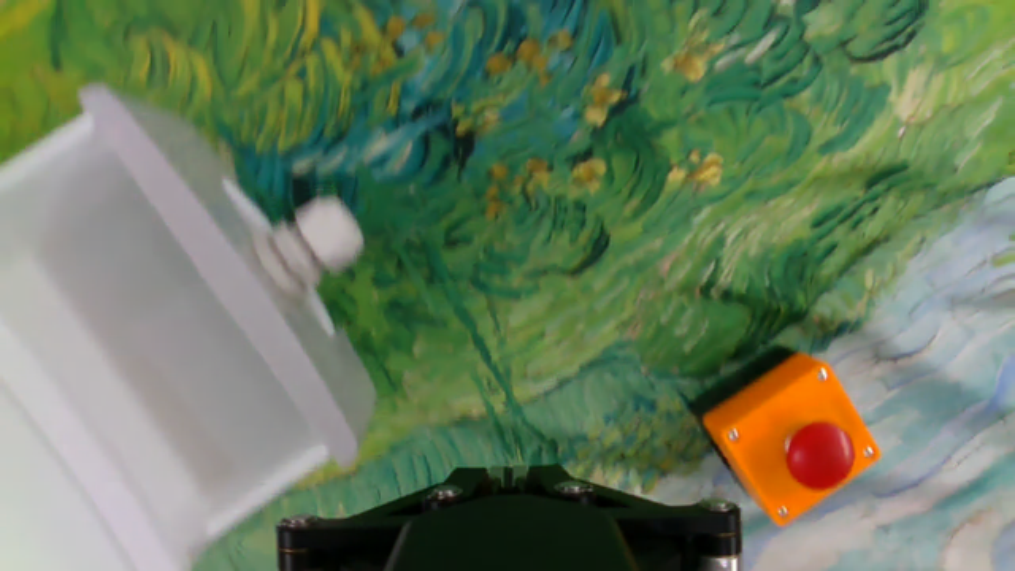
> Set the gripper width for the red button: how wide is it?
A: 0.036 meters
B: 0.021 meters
A
